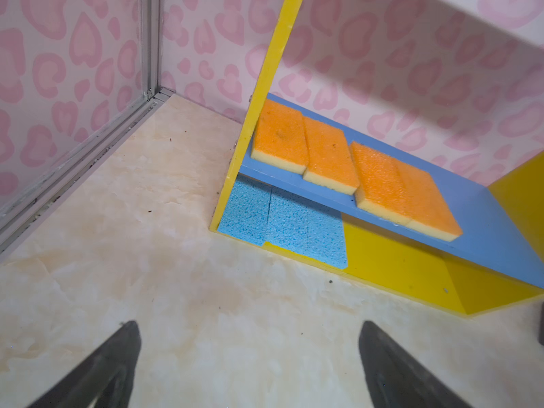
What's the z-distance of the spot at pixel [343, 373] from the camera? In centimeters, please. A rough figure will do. 32 centimeters
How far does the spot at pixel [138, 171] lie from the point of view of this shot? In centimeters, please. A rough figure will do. 37 centimeters
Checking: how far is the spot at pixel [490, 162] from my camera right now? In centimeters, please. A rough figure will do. 60 centimeters
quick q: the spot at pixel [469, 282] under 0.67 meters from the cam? yes
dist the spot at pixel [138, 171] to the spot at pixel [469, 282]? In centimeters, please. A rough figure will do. 65 centimeters
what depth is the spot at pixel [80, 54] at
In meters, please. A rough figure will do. 0.34 meters
